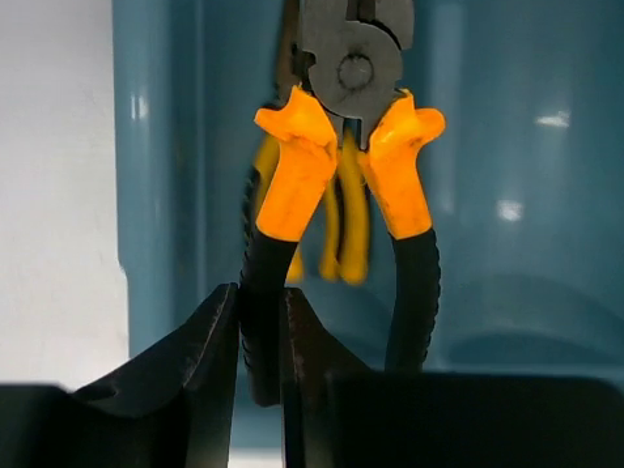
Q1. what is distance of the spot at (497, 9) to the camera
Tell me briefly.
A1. Maybe 279 mm.

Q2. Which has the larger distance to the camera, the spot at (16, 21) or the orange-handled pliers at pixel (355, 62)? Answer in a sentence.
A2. The spot at (16, 21), it's more distant.

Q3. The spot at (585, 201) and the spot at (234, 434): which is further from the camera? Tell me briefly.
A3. Looks like the spot at (585, 201).

